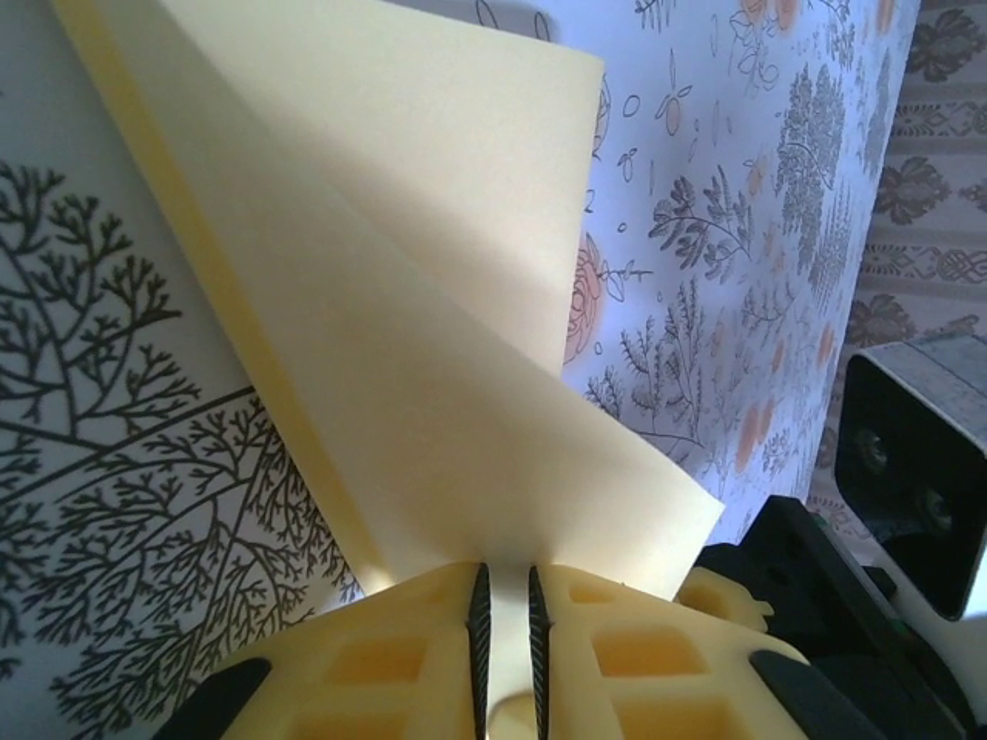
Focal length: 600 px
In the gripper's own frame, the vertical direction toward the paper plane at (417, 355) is up.
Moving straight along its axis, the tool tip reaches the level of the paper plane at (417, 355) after 0.006 meters.
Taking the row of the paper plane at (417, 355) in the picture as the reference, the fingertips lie below it.
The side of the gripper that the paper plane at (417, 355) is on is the left.
